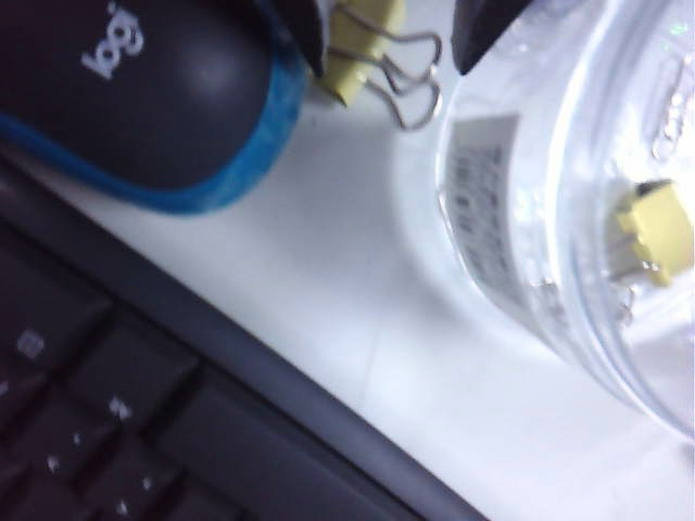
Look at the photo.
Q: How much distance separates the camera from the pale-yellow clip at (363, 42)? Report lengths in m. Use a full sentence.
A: The pale-yellow clip at (363, 42) appears at a camera distance of 0.125 metres.
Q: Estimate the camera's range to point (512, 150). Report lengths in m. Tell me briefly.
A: Point (512, 150) lies at roughly 0.087 metres from the camera.
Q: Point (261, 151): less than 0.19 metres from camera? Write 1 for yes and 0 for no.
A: 1
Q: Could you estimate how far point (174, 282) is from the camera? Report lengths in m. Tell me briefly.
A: The distance from the camera to point (174, 282) is 0.124 metres.
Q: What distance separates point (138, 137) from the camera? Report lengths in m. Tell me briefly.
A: The camera sees point (138, 137) at a depth of 0.093 metres.
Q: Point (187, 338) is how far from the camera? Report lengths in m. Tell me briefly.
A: The depth at point (187, 338) is 0.119 metres.
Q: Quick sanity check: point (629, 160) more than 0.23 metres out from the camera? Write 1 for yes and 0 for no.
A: 0
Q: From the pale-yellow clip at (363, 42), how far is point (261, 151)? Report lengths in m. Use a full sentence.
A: The 3D distance between the pale-yellow clip at (363, 42) and point (261, 151) comes to 0.043 metres.
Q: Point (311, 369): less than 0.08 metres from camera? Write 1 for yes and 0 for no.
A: 0
